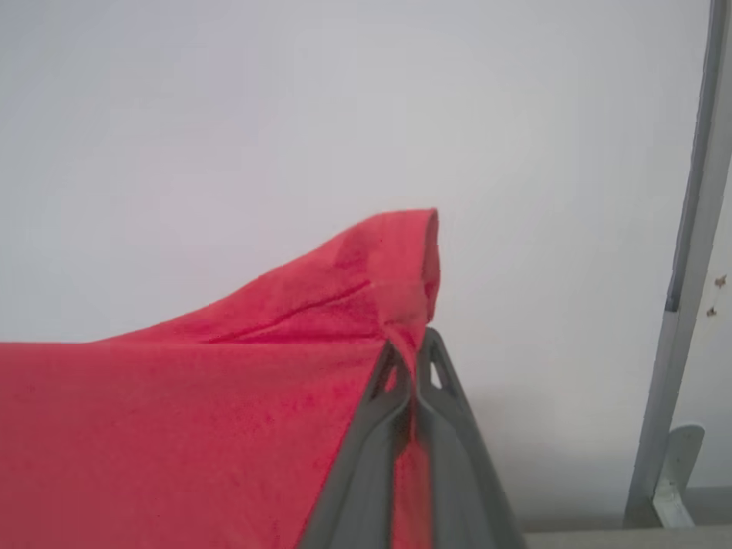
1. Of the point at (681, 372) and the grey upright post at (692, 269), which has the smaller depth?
The grey upright post at (692, 269)
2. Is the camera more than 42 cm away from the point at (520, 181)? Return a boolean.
False
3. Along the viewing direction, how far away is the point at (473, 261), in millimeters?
Around 326 mm
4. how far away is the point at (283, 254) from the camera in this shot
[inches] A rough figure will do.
Around 13 in
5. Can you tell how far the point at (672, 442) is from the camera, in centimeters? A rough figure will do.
Around 47 cm
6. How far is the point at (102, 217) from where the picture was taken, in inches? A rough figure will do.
Around 14 in
